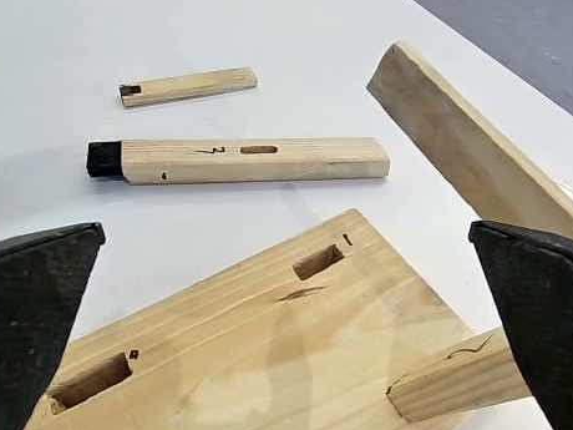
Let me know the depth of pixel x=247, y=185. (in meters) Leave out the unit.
0.317
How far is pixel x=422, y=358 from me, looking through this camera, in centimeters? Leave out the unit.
21.0
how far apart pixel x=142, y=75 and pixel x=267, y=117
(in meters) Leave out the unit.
0.151
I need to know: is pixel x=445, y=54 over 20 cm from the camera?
yep
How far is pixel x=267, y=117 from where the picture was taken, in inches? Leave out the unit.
15.0
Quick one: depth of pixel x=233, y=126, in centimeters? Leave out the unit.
36.7
